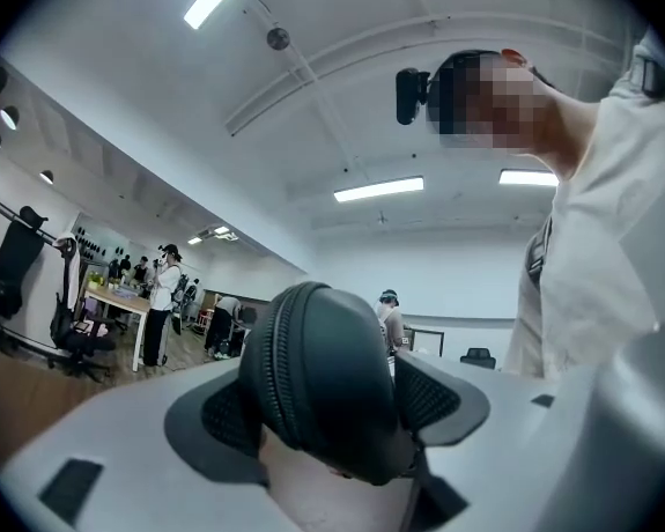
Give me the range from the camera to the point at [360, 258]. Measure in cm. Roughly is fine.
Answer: About 352 cm.
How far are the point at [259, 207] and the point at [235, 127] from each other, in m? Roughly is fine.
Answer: Roughly 1.30 m.
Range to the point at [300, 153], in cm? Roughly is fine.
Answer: I'd say 248 cm.
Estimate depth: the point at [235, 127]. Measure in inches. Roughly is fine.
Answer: Maybe 78 in.
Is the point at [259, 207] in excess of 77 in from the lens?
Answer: yes
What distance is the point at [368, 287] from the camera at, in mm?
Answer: Somewhere near 3241 mm.
